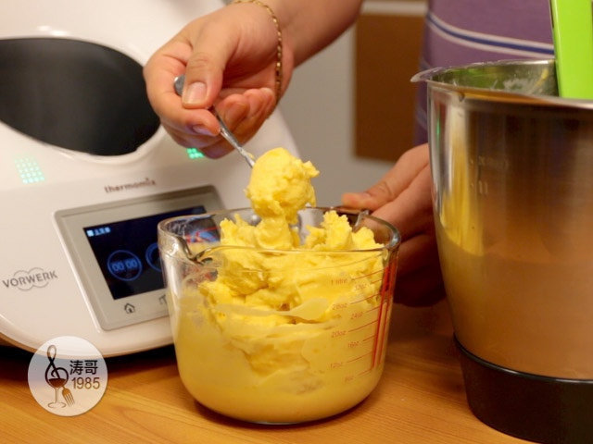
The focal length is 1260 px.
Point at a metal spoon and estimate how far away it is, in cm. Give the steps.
Position in the image: (220, 122)
Edges: (175, 78), (254, 163)
Span in the image = √((254 - 175)² + (163 - 78)²) = 116 px
Real span ≈ 7.9 cm
Distance from the camera = focal length · real span / span in the image = 1260 · 7.9 / 116 = 85.8 cm
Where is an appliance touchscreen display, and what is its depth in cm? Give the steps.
Position in the image: (132, 252)
Edges: (104, 277), (203, 206)
Span in the image = √((203 - 104)² + (277 - 206)²) = 122 px
Real span ≈ 8.3 cm
Distance from the camera = focal length · real span / span in the image = 1260 · 8.3 / 122 = 85.7 cm
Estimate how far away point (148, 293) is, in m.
0.853
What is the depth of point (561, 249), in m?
0.690
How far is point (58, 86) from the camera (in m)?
0.922
